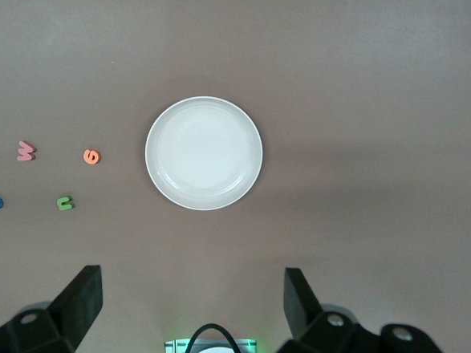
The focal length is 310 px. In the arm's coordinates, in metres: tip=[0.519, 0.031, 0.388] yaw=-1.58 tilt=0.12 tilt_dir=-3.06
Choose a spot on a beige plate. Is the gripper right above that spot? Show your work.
Beige plate: pixel (204, 152)
Spot straight below the gripper: (205, 143)
Error right in the image ≈ -0.002 m
Error up in the image ≈ -0.016 m
Image right, in the arm's axes = (cos(yaw), sin(yaw)) = (cos(-1.58), sin(-1.58)) = (-0.009, -1.000)
Image up, in the arm's axes = (-sin(yaw), cos(yaw)) = (1.000, -0.009)
Move = error right × image right + error up × image up = -0.002 × (-0.009, -1.000) + (-0.016) × (1.000, -0.009) = (-0.016, 0.002) m
New position = tip + move = (0.519, 0.031) + (-0.016, 0.002) = (0.503, 0.033) m
Distance to move = √((-0.016)² + 0.002²) = 0.016 m
Lined up (within 0.02 m)? 0.016 < 0.02, so yes
